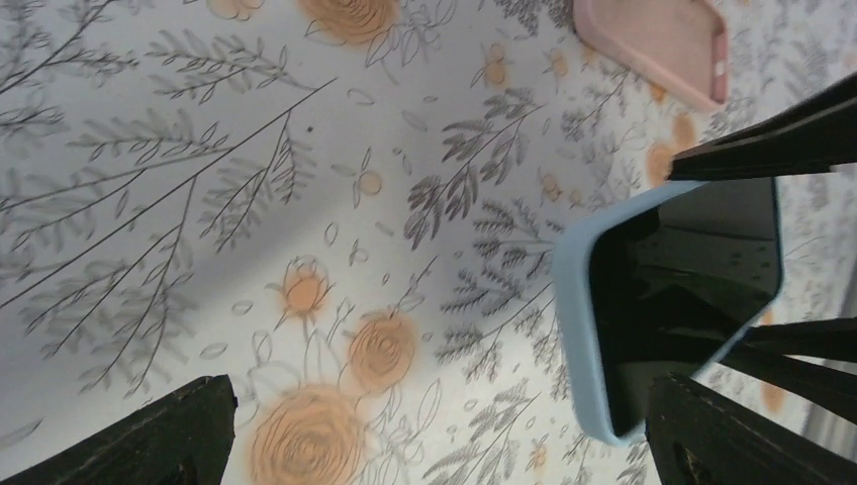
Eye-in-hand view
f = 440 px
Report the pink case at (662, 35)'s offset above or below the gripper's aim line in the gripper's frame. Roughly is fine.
Up 0.07 m
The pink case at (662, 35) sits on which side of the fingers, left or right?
Right
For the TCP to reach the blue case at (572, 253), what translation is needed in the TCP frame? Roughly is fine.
Right 0.04 m / up 0.01 m / forward 0.04 m
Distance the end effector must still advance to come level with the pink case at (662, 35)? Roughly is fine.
About 0.25 m
